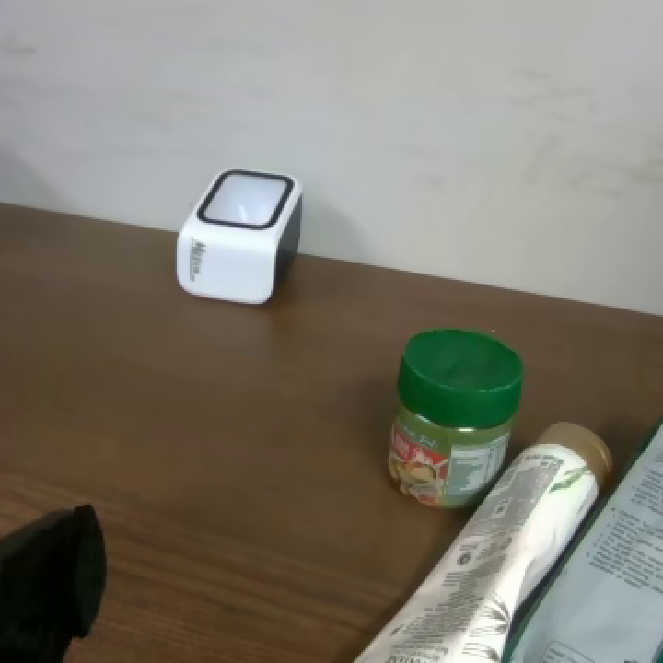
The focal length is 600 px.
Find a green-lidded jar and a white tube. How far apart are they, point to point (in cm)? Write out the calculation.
Green-lidded jar: at (459, 378), depth ≈ 30.7 cm
White tube: at (452, 623), depth ≈ 23.7 cm
Offset in the image plane ≈ 9.3 cm
Depth offset = 30.7 - 23.7 = 7.0 cm
Total distance = √(offset in the image plane² + depth offset²) = √(9.3² + 7.0²) = 11.6 cm
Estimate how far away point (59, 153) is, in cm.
66.7
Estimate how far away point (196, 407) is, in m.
0.401
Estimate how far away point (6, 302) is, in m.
0.499
